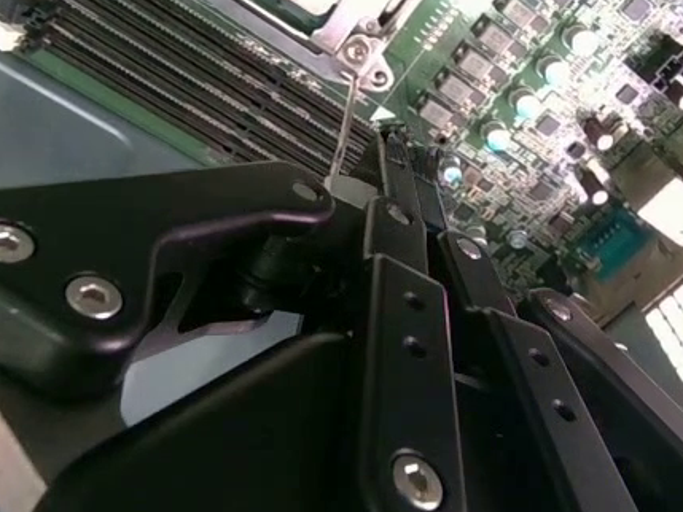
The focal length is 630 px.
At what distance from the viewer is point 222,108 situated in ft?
0.699

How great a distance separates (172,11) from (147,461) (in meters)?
0.167

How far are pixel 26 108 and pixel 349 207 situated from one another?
0.137 m

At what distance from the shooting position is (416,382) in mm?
79

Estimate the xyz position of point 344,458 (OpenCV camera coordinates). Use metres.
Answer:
(0.000, 0.022, 0.070)

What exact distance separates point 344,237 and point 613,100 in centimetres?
14.1

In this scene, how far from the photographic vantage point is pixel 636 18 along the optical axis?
0.636 ft

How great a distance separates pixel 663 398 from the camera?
10.6cm

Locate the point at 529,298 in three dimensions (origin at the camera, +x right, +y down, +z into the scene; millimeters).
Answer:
(36, 8, 122)

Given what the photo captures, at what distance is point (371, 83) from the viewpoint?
0.683 feet

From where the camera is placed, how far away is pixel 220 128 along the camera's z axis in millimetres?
218

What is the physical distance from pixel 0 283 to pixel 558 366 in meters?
0.076

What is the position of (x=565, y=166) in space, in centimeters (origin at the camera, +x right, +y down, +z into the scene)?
(8.1, -3.3, 22.5)

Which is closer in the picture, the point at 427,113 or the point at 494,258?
the point at 427,113

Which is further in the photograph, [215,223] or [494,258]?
[494,258]

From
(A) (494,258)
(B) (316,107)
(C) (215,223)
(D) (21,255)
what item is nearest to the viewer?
(D) (21,255)

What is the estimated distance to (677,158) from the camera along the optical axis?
0.208 m

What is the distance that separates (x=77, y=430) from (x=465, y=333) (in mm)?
62

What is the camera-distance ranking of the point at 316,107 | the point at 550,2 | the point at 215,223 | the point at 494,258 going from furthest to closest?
1. the point at 494,258
2. the point at 316,107
3. the point at 550,2
4. the point at 215,223

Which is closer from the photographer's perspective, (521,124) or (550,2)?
(550,2)

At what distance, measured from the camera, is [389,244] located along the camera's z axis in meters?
0.112

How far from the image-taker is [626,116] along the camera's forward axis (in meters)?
0.214

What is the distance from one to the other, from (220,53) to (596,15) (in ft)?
0.400
